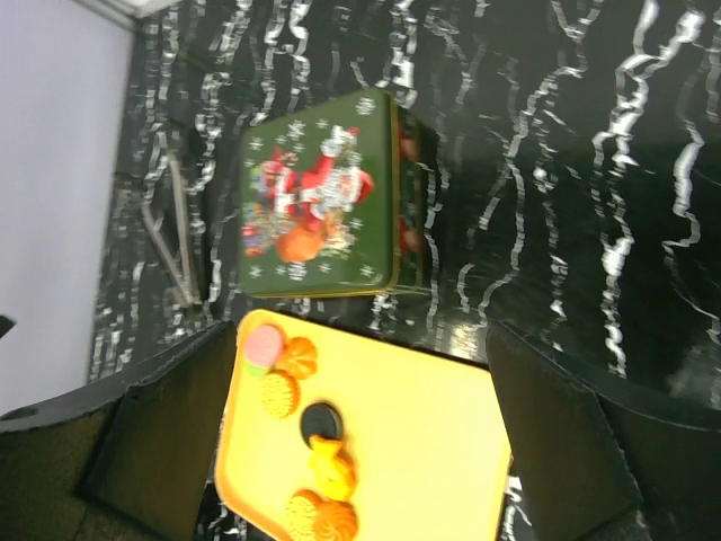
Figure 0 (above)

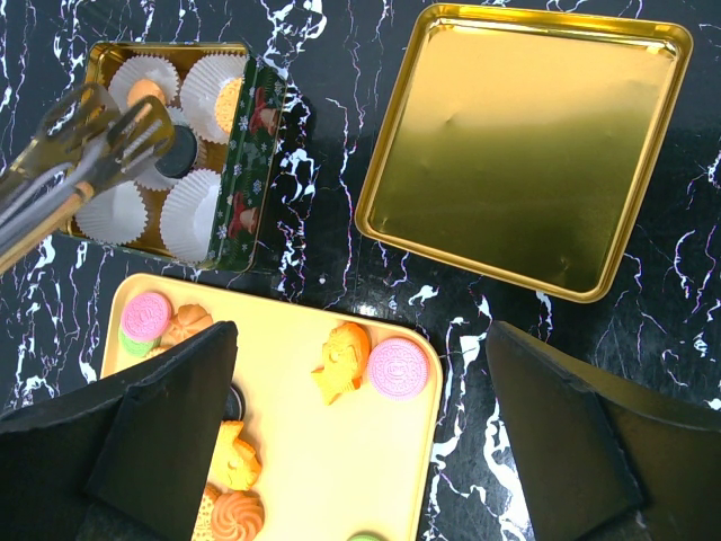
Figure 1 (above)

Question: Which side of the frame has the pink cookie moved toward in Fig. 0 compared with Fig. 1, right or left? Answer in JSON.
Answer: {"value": "left"}

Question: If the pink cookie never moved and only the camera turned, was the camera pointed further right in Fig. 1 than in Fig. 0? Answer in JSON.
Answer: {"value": "no"}

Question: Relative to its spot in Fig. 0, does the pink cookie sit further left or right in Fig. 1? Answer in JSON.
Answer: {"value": "right"}

